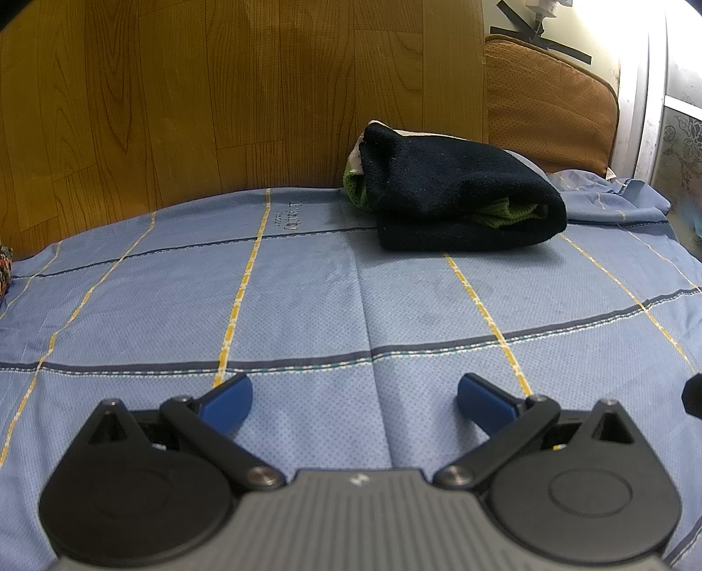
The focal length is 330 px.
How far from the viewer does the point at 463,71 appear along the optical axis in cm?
32.8

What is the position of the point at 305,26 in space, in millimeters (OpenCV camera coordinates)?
(-61, -317, 273)

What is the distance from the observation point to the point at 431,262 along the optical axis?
0.24 meters

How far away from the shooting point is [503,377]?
0.15 m

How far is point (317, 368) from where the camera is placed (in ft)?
0.53

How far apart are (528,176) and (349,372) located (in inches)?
8.68

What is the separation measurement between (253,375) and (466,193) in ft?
0.66

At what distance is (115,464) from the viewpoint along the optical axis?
0.05m

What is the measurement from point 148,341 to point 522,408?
0.654 ft

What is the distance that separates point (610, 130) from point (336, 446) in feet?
2.19

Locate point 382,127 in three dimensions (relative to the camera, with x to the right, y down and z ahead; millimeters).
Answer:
(24, -173, 289)

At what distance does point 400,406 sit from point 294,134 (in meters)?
0.34

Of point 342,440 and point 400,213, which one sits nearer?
point 342,440

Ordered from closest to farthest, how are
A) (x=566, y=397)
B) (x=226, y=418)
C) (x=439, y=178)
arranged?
(x=226, y=418)
(x=566, y=397)
(x=439, y=178)

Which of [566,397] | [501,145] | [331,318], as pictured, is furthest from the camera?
[501,145]

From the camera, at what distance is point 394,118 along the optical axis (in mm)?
356

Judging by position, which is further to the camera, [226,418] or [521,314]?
[521,314]

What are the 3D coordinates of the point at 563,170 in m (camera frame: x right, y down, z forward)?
(0.321, -0.208, 0.412)

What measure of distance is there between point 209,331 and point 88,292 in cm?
15.5

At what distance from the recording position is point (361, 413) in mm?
139

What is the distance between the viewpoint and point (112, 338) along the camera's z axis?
0.567 feet

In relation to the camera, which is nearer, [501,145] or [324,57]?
[324,57]

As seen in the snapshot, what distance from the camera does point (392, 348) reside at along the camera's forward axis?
0.17 meters
